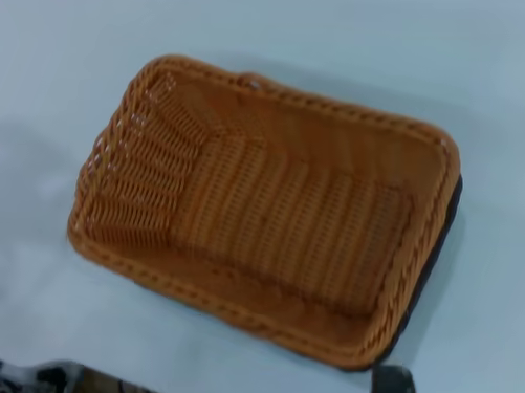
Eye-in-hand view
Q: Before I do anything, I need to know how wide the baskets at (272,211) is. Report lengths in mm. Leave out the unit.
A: 194
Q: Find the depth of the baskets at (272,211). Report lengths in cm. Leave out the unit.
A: 60.7
